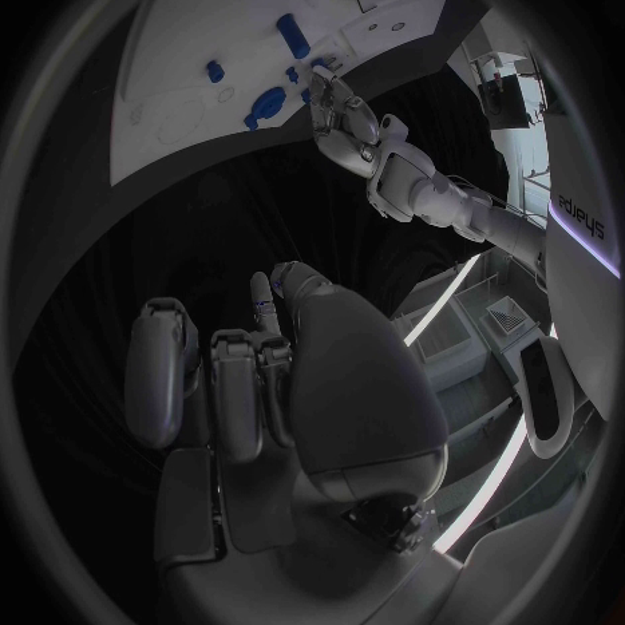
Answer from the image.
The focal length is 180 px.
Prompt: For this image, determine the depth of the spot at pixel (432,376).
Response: ~1.84 m

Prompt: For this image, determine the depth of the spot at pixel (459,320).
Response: ~2.01 m

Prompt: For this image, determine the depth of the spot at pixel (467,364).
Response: ~1.73 m

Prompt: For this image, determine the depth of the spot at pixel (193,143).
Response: ~0.19 m

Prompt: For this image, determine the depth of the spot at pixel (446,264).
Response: ~1.29 m

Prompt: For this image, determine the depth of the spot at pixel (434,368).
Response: ~1.88 m

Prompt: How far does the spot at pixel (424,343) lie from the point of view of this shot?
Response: ~2.09 m

